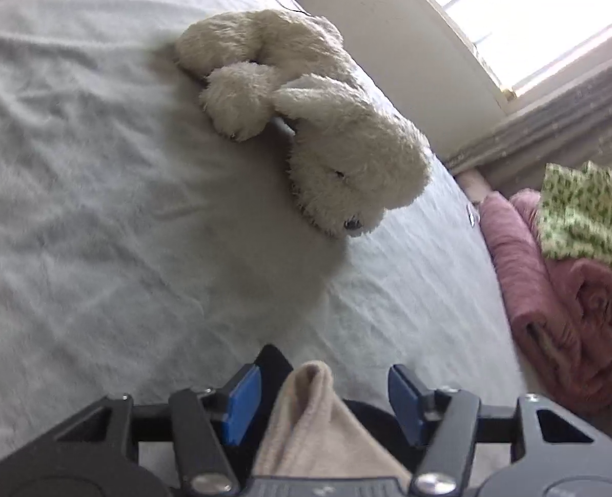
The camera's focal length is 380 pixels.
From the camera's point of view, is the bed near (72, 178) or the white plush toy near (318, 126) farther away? The white plush toy.
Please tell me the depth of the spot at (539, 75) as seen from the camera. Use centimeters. Around 185.0 centimeters.
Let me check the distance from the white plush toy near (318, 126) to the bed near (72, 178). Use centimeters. Around 19.2 centimeters.
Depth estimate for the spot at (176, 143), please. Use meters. Around 0.244 meters.
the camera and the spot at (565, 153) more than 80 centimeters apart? Yep.
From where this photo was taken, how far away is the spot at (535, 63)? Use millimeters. Around 1876 millimeters.
